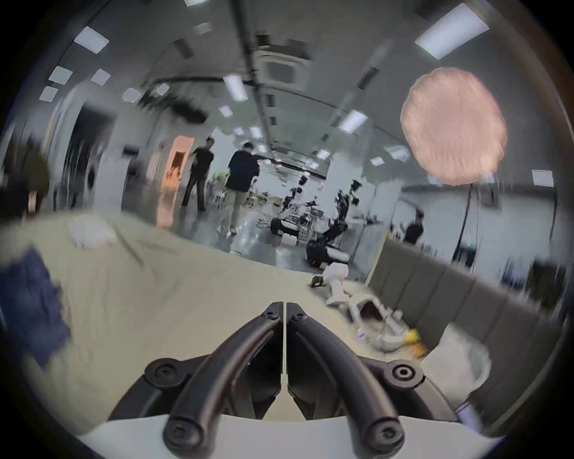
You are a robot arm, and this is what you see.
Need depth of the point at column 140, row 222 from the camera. 0.84 m
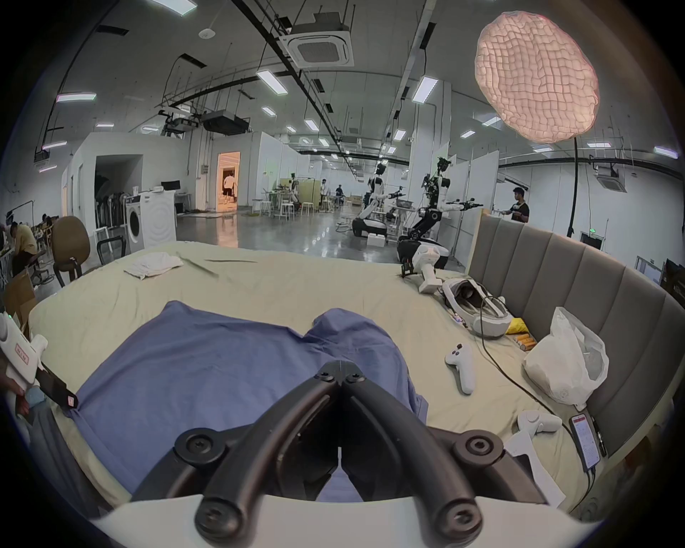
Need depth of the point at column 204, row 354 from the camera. 0.34 m
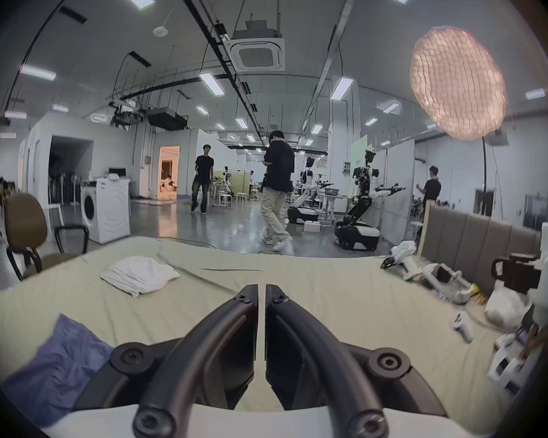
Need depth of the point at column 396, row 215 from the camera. 2.69 m
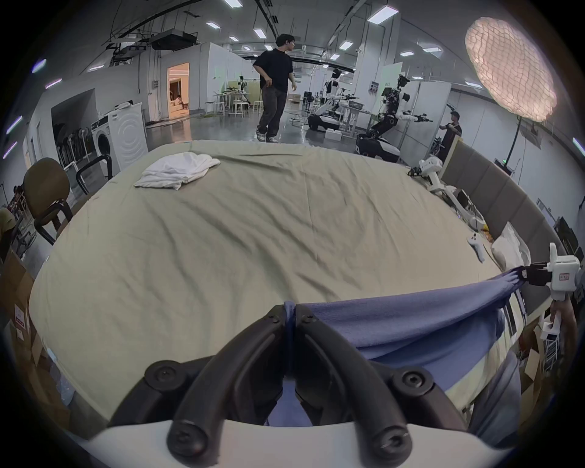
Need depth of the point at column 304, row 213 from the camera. 0.41 m
